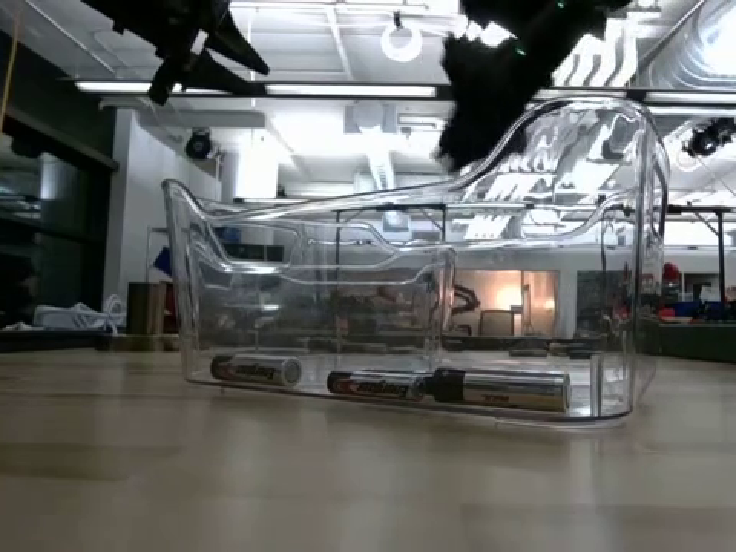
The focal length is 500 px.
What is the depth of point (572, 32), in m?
0.501
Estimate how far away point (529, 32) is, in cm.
50.4
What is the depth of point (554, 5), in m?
0.498
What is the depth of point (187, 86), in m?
0.558
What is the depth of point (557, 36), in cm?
49.8
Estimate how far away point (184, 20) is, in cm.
50.9
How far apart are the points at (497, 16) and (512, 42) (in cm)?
4.5
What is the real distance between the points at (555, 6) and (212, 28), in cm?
34.9
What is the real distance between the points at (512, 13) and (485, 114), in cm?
12.5
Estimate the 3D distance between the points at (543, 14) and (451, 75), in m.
0.116
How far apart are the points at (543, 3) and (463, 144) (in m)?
0.162
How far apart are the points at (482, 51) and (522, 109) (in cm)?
9.7
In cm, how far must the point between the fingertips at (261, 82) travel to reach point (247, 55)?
4.0
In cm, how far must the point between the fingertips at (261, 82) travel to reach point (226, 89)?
4.0
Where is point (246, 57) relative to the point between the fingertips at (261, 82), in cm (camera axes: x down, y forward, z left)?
-1.1, -4.0, 0.4
